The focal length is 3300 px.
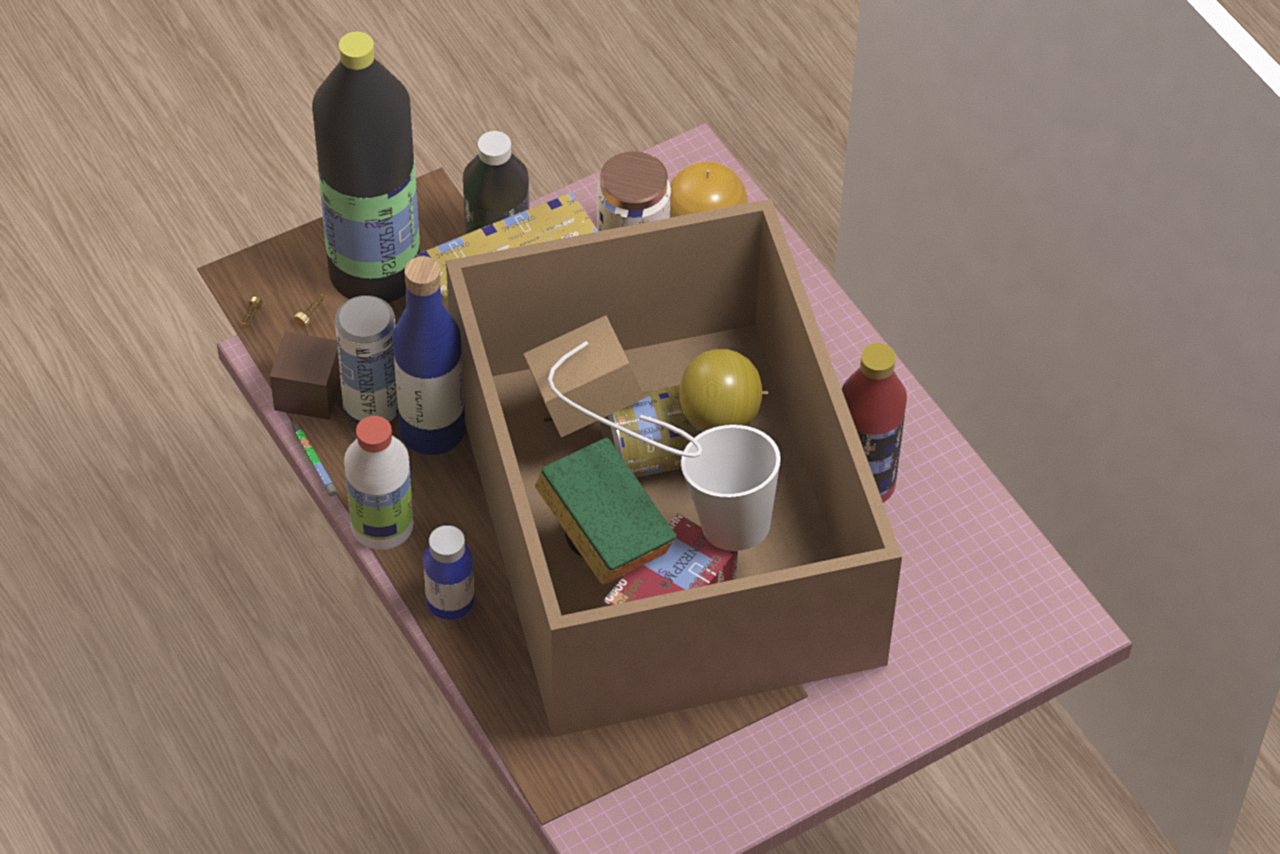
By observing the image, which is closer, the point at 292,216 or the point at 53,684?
the point at 53,684

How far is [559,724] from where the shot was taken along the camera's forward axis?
9.255 feet

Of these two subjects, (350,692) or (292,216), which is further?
(292,216)

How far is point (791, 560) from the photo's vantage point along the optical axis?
2.94m

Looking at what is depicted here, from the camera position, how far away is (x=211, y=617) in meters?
3.62

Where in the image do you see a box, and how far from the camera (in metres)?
(584, 375), 2.917 metres

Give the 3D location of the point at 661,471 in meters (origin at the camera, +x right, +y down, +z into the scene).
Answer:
(0.019, 0.040, 2.971)

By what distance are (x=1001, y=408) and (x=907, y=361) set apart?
0.613 feet

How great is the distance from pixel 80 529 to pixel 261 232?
0.47 m

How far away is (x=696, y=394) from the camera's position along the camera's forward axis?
2.89 meters

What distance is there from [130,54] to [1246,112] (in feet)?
5.93

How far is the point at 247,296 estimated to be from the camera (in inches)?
122.70

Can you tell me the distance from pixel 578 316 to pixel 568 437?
0.364ft

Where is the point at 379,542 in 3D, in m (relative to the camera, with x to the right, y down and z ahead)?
(-0.232, 0.103, 2.939)

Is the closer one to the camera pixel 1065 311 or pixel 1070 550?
pixel 1065 311

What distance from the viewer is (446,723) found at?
3.55 meters

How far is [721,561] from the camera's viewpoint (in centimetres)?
285.6

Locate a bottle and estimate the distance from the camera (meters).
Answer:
(878, 413), 2.876 meters

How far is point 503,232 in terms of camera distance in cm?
305.0
